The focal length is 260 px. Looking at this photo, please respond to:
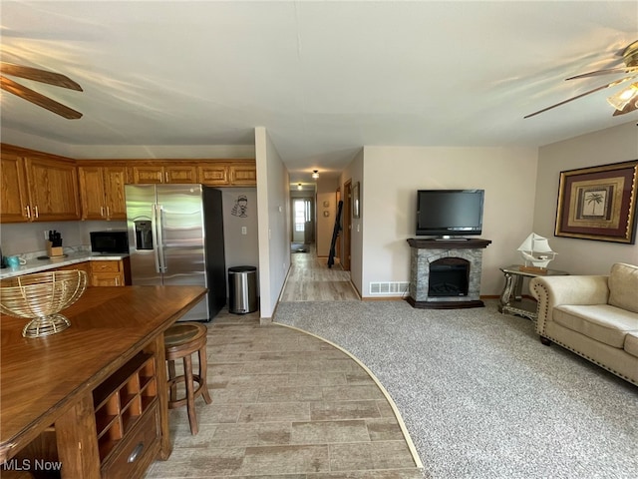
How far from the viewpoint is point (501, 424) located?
1775mm

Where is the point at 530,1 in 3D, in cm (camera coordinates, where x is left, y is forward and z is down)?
(-106, 131, -119)

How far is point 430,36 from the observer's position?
61.2 inches

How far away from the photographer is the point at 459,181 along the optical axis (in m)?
4.23

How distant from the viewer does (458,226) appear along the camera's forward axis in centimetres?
408

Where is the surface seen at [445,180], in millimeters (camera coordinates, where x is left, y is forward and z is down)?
(-2033, 4219, -956)

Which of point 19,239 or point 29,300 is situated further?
point 19,239

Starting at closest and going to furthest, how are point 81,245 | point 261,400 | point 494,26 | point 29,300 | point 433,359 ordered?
1. point 29,300
2. point 494,26
3. point 261,400
4. point 433,359
5. point 81,245

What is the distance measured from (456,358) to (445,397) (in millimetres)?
664

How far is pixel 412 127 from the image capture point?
3.20 m

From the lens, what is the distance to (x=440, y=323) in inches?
134

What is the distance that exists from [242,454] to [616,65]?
143 inches

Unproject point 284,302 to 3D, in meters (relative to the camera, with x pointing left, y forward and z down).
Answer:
(0.55, 4.20, 1.02)

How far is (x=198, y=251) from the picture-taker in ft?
11.0

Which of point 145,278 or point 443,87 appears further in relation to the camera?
point 145,278

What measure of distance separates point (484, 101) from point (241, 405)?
11.0 ft

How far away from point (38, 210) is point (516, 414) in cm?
517

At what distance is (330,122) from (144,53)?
1.83 meters

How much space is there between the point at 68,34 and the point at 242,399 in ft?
8.59

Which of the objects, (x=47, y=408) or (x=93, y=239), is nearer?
(x=47, y=408)

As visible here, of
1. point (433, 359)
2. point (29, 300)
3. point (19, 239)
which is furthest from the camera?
point (19, 239)

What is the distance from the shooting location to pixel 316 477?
55.8 inches

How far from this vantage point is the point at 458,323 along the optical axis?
134 inches
